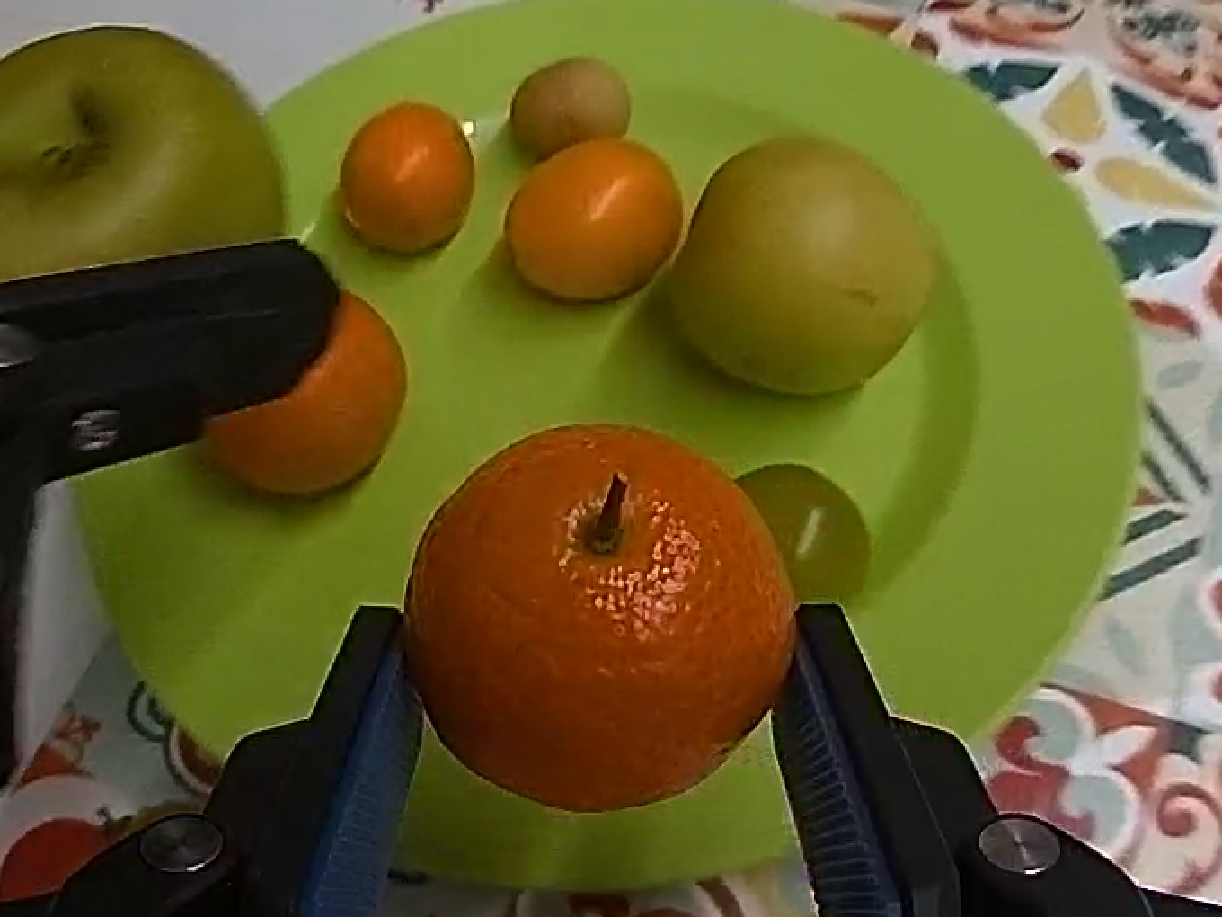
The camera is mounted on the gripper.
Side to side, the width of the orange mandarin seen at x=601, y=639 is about 4 centimeters.
